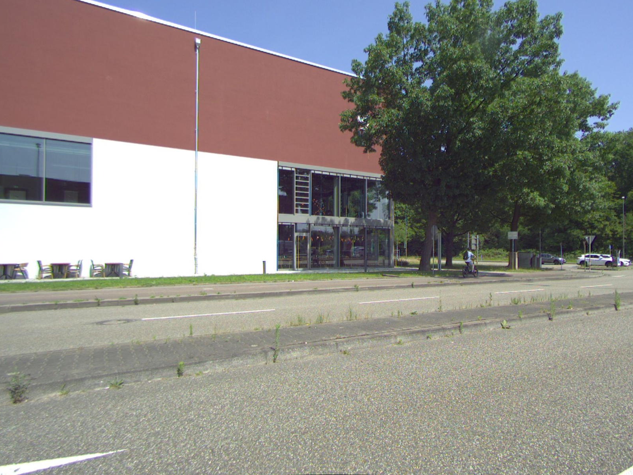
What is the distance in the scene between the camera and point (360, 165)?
98.2 ft

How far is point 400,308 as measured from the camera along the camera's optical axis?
30.0ft

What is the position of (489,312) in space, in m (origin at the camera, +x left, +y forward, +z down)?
(-3.31, 7.26, 1.36)

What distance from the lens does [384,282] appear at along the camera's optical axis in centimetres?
1660

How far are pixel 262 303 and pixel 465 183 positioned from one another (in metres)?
17.7

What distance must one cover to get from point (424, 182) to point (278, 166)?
389 inches

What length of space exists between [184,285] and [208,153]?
12126 mm

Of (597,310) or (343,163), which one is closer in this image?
(597,310)

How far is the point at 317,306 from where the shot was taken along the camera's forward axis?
33.0 ft

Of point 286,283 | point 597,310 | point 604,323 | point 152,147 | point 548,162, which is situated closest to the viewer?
point 604,323

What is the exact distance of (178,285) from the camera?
14467 millimetres

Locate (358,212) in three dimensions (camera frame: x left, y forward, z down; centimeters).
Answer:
(-386, 3560, -218)

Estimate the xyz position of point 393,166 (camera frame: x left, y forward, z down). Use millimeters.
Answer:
(-4583, 23080, -4090)

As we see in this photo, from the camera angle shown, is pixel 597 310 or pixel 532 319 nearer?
pixel 532 319

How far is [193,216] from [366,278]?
11.8 m

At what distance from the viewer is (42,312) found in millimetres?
9773

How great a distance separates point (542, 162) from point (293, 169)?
51.0 ft

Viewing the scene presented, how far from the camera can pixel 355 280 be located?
1651 cm

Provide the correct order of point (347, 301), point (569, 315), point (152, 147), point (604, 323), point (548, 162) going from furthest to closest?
point (152, 147), point (548, 162), point (347, 301), point (569, 315), point (604, 323)

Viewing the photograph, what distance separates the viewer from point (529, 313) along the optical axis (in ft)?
23.8

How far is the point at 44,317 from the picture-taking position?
8854mm

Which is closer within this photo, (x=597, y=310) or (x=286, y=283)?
(x=597, y=310)

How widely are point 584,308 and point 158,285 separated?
511 inches
